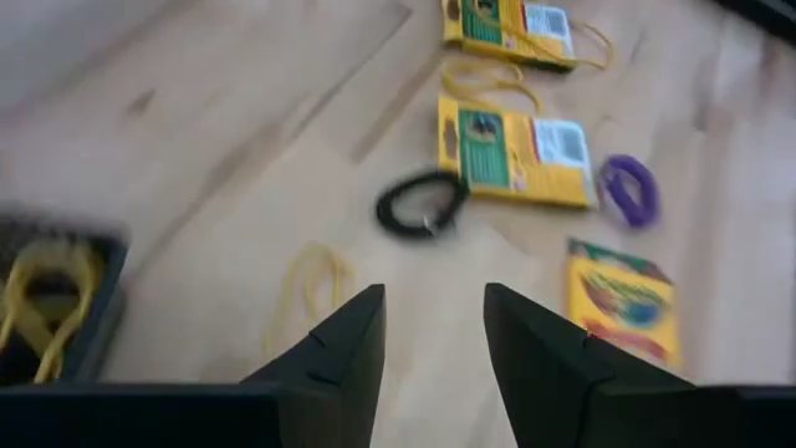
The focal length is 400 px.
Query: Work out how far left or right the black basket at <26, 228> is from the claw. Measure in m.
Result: 0.153 m to the left
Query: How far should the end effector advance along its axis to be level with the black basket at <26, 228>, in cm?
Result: roughly 4.5 cm
